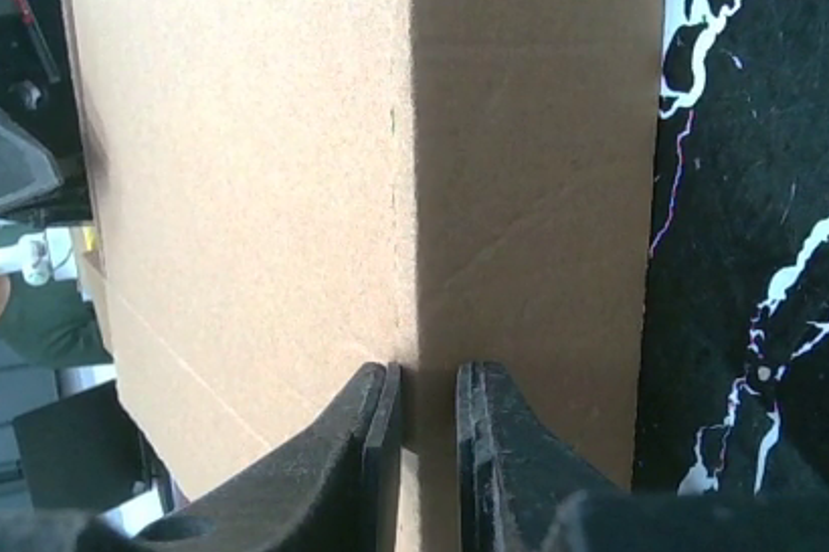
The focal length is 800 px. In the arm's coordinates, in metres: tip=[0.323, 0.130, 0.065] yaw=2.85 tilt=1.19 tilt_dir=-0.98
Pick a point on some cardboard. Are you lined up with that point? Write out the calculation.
Cardboard: at (364, 19)
Going straight down, the gripper lands at: (565, 353)
Gap right in the picture ≈ -0.007 m
Gap up in the picture ≈ 0.065 m
Picture right, in the arm's axes = (cos(yaw), sin(yaw)) = (cos(2.85), sin(2.85)) = (-0.958, 0.287)
Picture up, in the arm's axes = (-sin(yaw), cos(yaw)) = (-0.287, -0.958)
Move = gap right × picture right + gap up × picture up = -0.007 × (-0.958, 0.287) + 0.065 × (-0.287, -0.958) = (-0.012, -0.064) m
Target = tip + move = (0.323, 0.130) + (-0.012, -0.064) = (0.311, 0.066) m
Distance to move = √((-0.012)² + (-0.064)²) = 0.065 m
Lined up (within 0.02 m)? 0.065 ≥ 0.02, so no
